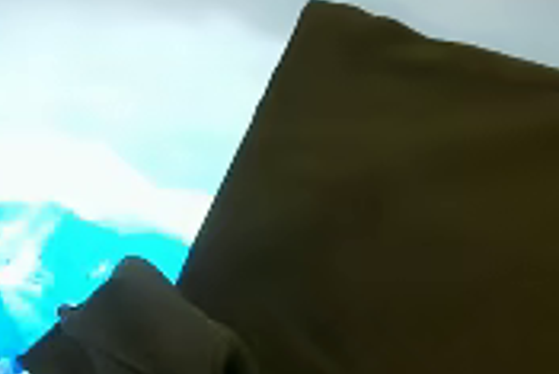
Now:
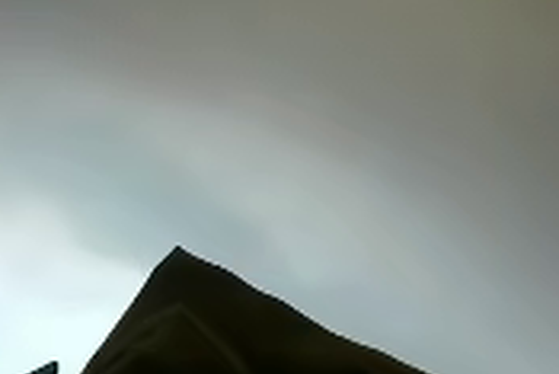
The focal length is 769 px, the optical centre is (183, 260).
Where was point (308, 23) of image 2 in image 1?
out of view
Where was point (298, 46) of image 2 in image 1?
out of view
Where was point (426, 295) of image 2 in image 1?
out of view
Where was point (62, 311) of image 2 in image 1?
[220, 62]
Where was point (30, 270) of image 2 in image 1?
[189, 38]
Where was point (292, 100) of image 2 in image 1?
out of view
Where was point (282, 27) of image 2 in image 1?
out of view
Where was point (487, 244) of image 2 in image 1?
out of view
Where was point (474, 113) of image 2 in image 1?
out of view
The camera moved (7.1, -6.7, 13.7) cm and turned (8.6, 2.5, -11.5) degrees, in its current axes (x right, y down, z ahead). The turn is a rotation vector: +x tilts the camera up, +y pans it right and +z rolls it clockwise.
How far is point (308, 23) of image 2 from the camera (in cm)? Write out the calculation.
Match in image 1: out of view, so can't triangulate
Depth by eye ~ 35.0 cm
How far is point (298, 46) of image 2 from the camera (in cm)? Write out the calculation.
Match in image 1: out of view, so can't triangulate
Depth by eye ~ 35.4 cm
